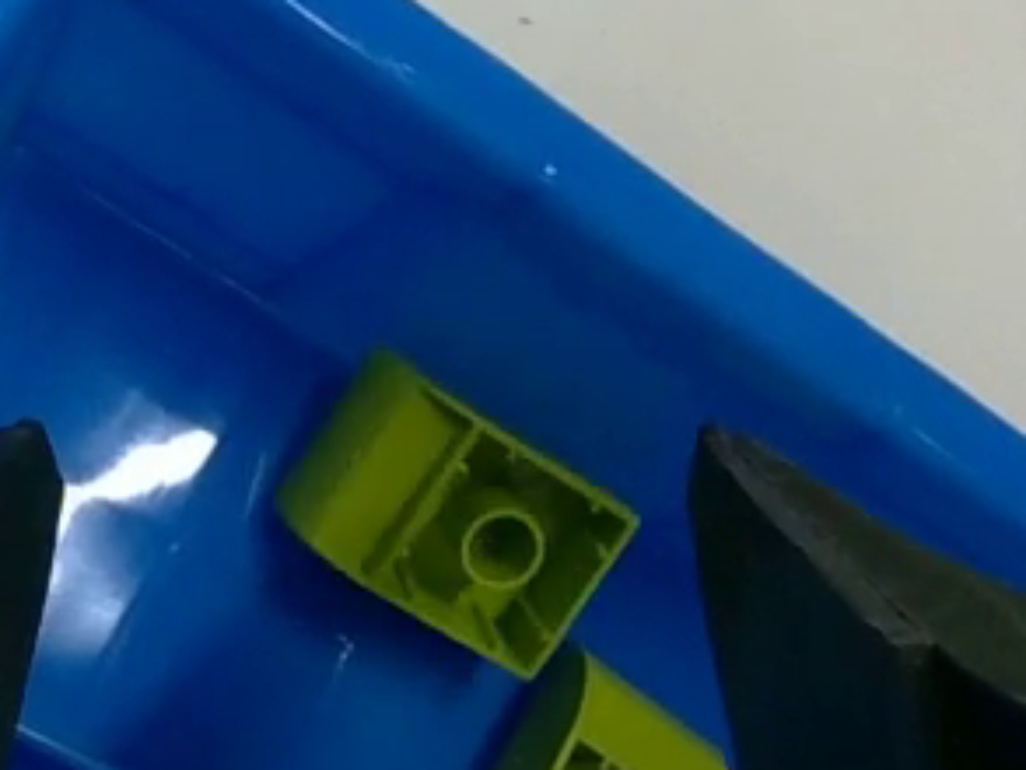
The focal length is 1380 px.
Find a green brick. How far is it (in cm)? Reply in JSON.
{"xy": [421, 498], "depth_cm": 21.1}
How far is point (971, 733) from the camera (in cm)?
7.5
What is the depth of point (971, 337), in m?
0.30
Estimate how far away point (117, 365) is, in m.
0.22
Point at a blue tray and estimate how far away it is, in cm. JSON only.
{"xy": [155, 166], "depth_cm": 20.4}
